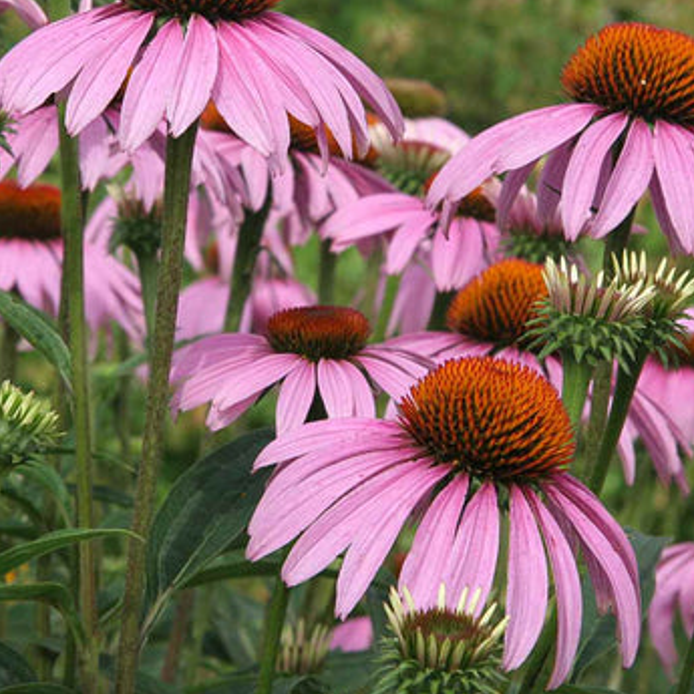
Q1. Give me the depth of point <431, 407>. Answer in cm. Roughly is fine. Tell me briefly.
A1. Point <431, 407> has a depth from the camera of 48 cm.

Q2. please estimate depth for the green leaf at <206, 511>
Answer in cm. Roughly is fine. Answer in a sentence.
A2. The green leaf at <206, 511> is at a depth of 52 cm.

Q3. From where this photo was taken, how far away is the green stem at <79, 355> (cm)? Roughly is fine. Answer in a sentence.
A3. The distance between the lens and the green stem at <79, 355> is 51 cm.

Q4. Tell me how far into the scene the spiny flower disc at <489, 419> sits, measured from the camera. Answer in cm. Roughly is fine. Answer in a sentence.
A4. The depth at the spiny flower disc at <489, 419> is 47 cm.

